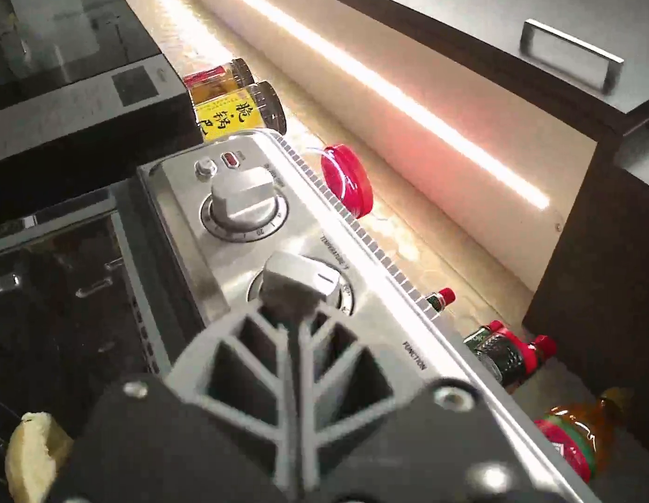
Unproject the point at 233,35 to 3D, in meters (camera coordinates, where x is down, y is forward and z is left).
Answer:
(-0.630, 1.237, 0.264)

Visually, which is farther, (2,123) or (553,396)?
(553,396)

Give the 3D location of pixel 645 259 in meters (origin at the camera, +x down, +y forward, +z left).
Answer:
(0.014, 0.406, -0.297)

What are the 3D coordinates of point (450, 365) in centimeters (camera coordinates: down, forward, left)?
(5.1, 20.8, -5.6)

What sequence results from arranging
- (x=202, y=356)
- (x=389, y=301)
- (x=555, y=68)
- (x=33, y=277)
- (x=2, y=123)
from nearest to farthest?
(x=202, y=356) → (x=389, y=301) → (x=33, y=277) → (x=2, y=123) → (x=555, y=68)

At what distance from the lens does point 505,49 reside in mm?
439

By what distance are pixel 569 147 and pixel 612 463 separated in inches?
14.29

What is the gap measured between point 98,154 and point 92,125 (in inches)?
0.89

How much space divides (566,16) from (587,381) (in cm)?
43.6

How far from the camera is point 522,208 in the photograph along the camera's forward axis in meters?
0.561

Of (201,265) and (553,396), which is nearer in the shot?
(201,265)

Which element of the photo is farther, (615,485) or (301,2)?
(301,2)

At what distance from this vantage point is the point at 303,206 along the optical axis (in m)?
0.268

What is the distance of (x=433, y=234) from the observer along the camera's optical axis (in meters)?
0.720

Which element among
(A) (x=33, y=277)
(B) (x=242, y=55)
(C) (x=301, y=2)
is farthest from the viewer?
(B) (x=242, y=55)

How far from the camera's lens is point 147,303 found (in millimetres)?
249

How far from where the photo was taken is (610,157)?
0.392 m

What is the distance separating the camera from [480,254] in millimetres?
688

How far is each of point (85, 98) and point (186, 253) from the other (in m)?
0.197

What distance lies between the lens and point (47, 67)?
0.389m

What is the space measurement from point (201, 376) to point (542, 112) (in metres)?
0.454

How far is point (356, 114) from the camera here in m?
0.830

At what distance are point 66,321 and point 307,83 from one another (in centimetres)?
77.9
